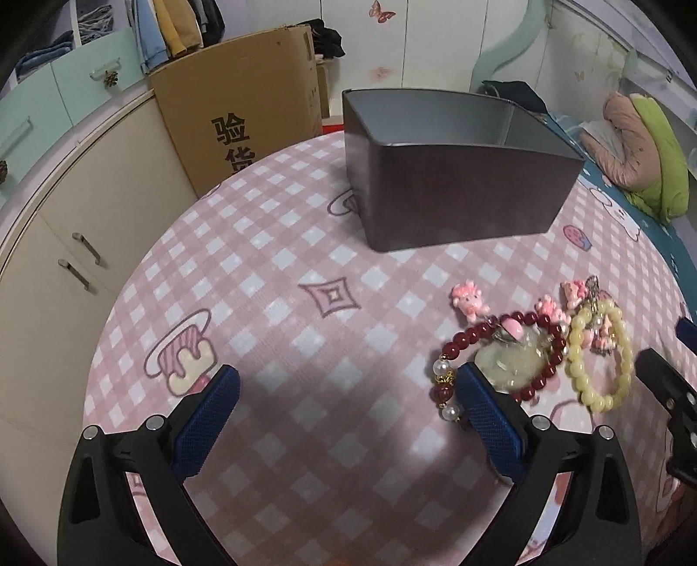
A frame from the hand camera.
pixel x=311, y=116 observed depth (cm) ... 67
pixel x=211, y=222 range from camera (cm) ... 18
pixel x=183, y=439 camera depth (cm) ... 6
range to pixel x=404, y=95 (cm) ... 15
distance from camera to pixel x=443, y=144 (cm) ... 10
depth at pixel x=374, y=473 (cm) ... 9
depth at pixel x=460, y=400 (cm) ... 10
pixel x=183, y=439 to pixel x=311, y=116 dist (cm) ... 83
